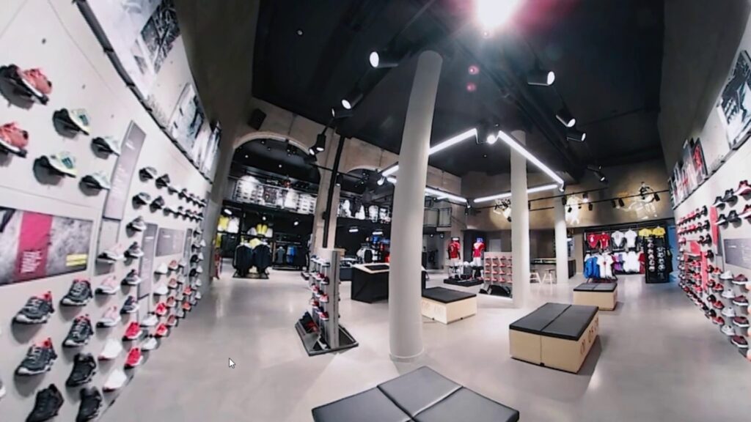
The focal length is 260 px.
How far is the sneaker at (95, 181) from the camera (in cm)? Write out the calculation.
Opposite edges: (80, 180), (110, 185)
Physical span parallel to the image plane ≈ 20.2 cm
Span in the image = √((110 - 80)² + (185 - 180)²) = 30 px
Depth = focal length · physical span / span in the image = 260 · 20.2 / 30 = 175.1 cm
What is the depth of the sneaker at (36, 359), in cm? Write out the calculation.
Opposite edges: (15, 372), (57, 355)
Physical span parallel to the image plane ≈ 24.0 cm
Span in the image = √((57 - 15)² + (372 - 355)²) = 45 px
Depth = focal length · physical span / span in the image = 260 · 24.0 / 45 = 138.7 cm
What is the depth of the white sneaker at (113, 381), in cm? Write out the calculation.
Opposite edges: (121, 368), (107, 391)
Physical span parallel to the image plane ≈ 21.7 cm
Span in the image = √((121 - 107)² + (391 - 368)²) = 27 px
Depth = focal length · physical span / span in the image = 260 · 21.7 / 27 = 209.0 cm
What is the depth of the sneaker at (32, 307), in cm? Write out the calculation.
Opposite edges: (12, 319), (54, 307)
Physical span parallel to the image plane ≈ 22.6 cm
Span in the image = √((54 - 12)² + (319 - 307)²) = 44 px
Depth = focal length · physical span / span in the image = 260 · 22.6 / 44 = 133.5 cm
